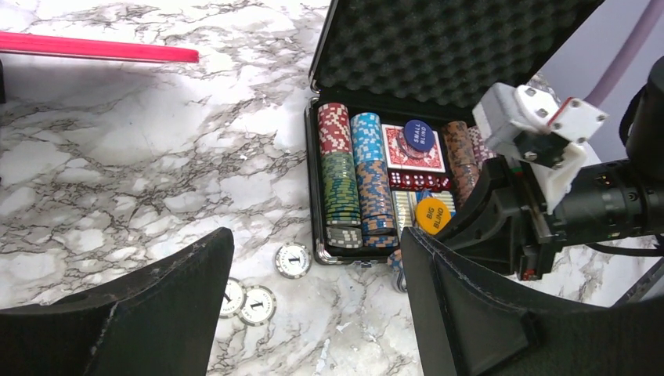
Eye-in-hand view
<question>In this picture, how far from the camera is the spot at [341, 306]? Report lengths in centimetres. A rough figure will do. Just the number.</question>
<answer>38</answer>
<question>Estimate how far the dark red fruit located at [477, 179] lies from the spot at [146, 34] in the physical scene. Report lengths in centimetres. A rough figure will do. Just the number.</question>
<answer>Not found.</answer>
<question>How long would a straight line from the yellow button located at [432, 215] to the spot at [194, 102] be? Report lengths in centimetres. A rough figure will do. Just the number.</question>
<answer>32</answer>
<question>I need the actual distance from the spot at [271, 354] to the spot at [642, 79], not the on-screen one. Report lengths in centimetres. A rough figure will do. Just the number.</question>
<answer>75</answer>
